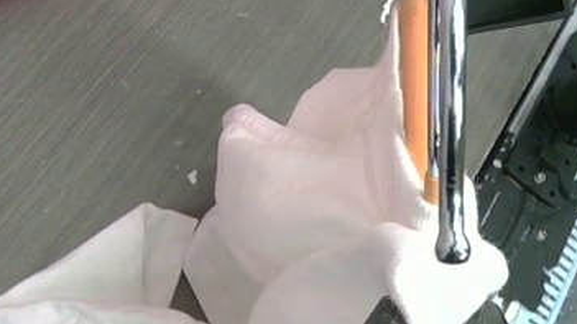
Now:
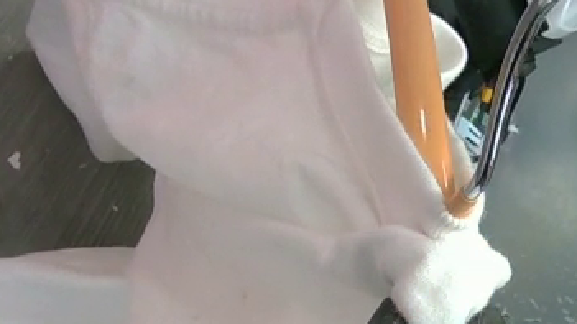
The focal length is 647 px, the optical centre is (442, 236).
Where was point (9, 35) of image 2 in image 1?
[199, 74]
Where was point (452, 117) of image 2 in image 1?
out of view
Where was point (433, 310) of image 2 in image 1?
moved
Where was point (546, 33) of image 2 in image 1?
out of view
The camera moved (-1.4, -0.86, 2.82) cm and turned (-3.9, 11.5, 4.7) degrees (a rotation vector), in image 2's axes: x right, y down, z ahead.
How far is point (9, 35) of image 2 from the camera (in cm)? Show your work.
In image 1: (199, 74)
Lens distortion: too large to triangulate
Estimated depth ≈ 40.9 cm
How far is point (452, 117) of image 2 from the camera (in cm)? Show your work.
In image 1: out of view, so can't triangulate
Estimated depth ≈ 61.5 cm
